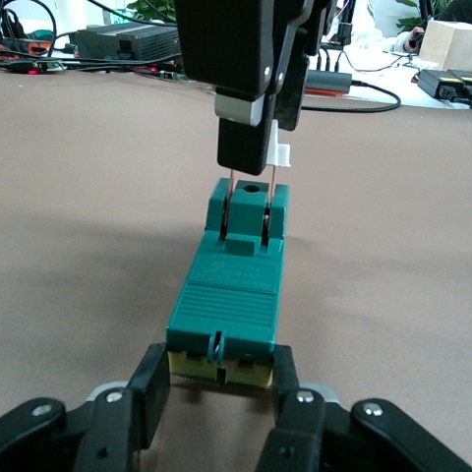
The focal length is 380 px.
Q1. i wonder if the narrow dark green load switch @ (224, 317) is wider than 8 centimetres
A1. No.

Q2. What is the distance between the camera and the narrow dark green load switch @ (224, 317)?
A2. 15.3 centimetres.

